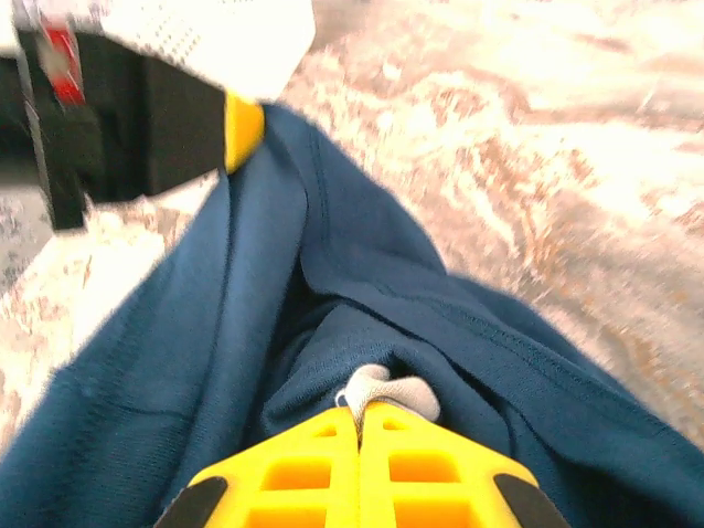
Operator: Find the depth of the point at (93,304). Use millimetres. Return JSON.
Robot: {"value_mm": 457}
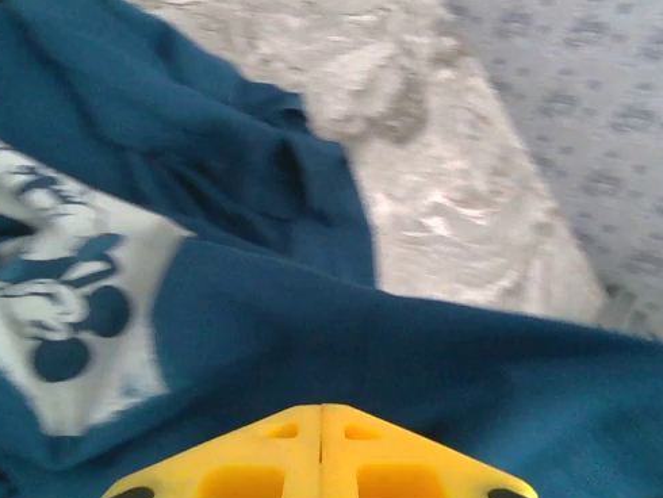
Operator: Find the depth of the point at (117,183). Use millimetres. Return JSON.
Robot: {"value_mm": 286}
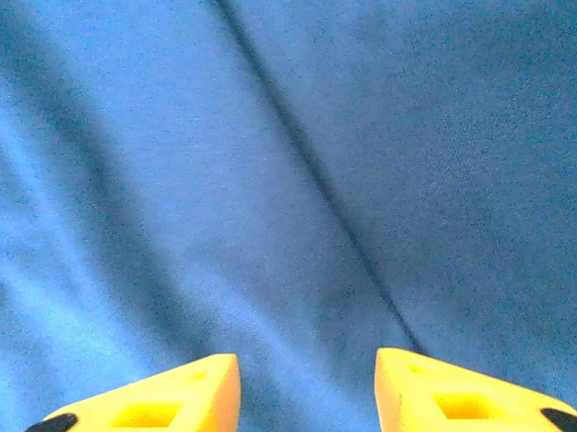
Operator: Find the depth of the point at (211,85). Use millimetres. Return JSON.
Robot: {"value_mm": 131}
